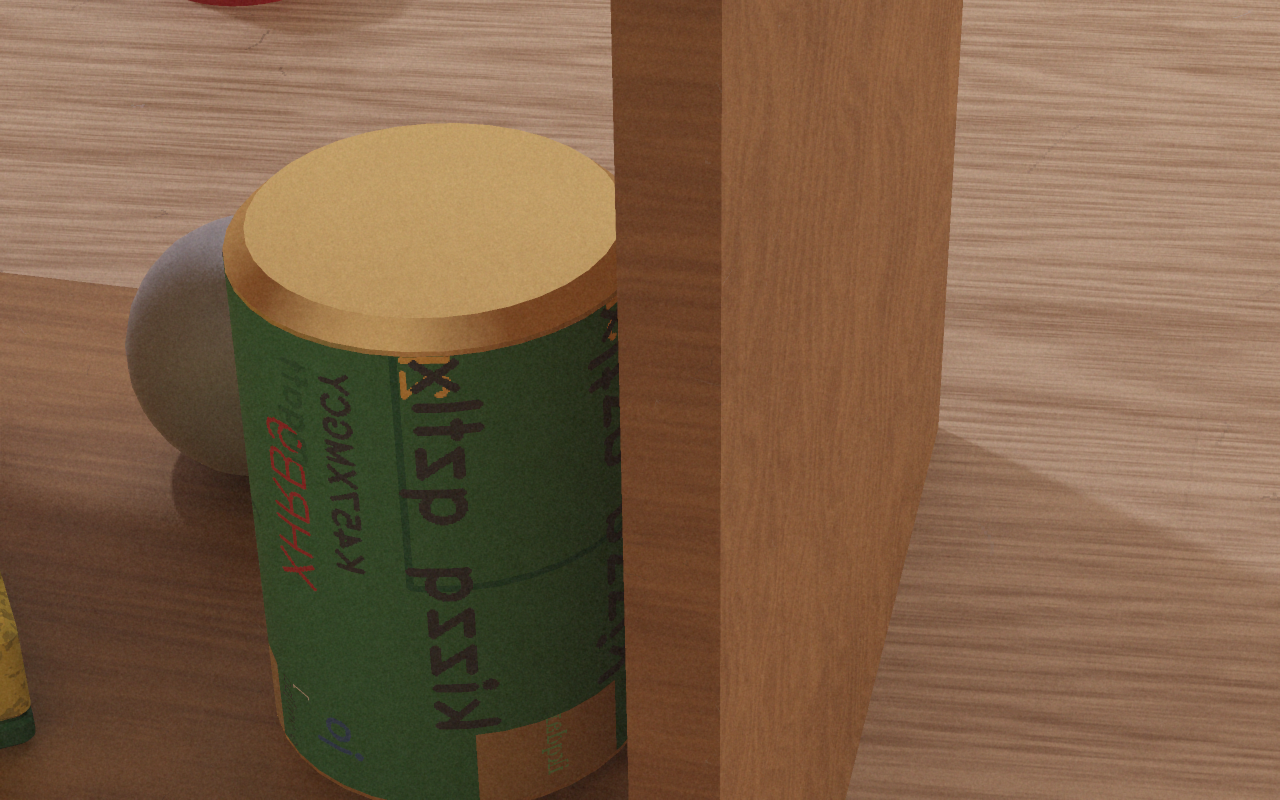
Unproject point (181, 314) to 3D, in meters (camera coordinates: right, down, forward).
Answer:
(-0.095, -0.018, 0.568)

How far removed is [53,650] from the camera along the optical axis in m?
0.55

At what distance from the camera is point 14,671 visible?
52.0 centimetres

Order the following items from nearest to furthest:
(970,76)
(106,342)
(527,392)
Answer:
(527,392) → (106,342) → (970,76)

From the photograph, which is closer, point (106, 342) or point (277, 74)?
point (106, 342)

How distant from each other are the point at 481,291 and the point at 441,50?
1.142 feet

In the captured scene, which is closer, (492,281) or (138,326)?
(492,281)

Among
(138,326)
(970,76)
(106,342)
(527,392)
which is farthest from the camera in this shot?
(970,76)

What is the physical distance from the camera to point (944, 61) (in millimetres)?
551

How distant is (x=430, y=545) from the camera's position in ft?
1.55

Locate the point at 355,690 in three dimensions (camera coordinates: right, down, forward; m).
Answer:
(-0.051, 0.052, 0.496)

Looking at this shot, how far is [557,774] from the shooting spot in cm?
50.9

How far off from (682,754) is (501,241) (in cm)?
12.7

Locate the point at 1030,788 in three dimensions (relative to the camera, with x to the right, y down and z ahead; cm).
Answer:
(7.6, 7.6, 53.5)

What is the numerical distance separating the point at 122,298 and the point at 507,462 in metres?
0.23

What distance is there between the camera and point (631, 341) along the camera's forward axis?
1.100 feet

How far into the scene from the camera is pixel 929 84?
0.53 meters

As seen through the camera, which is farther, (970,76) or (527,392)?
(970,76)

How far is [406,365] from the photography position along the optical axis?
1.479 ft

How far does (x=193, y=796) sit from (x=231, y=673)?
3.6 cm

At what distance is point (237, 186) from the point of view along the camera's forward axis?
73.1 centimetres

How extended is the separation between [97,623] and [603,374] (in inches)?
5.80

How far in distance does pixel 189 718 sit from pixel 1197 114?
35.6cm
